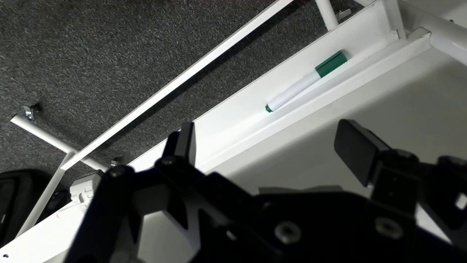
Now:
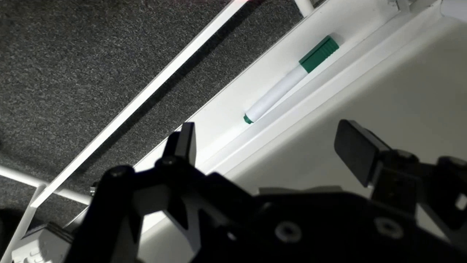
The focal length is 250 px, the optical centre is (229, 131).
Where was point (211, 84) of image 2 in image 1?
[234, 81]
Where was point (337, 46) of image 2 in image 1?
[346, 60]
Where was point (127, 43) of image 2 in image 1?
[165, 35]
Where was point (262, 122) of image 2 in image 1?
[280, 112]
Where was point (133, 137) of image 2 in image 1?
[156, 121]
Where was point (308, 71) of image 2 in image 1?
[321, 76]
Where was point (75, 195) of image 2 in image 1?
[98, 165]
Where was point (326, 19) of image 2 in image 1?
[340, 37]
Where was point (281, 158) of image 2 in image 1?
[290, 153]
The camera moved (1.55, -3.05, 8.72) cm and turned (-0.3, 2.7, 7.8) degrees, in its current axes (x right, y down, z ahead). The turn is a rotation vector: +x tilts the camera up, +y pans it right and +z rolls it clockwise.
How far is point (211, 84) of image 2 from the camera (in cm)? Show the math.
Match in image 1: (234, 81)
Lens distortion: small
Corrected for the turn = (234, 81) rotated by (0.3, -2.7, -7.8) degrees = (215, 80)
Shift in x = 215 - 211 = 4 px, too small to triangulate
Depth by eye ≈ 104.4 cm
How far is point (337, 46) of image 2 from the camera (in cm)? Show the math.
Match in image 1: (346, 60)
Lens distortion: small
Corrected for the turn = (346, 60) rotated by (0.3, -2.7, -7.8) degrees = (322, 46)
Shift in x = 322 - 337 = -15 px
Pixels from centre = 322 - 229 = 93 px
Depth = (focal length * move right - pixels from centre * move ahead) / shift = (250 * 1.55 - 93 * 8.72) / (-15) = (387.5 - 810.96) / (-15) = -423.46 / (-15) = 28.2 cm
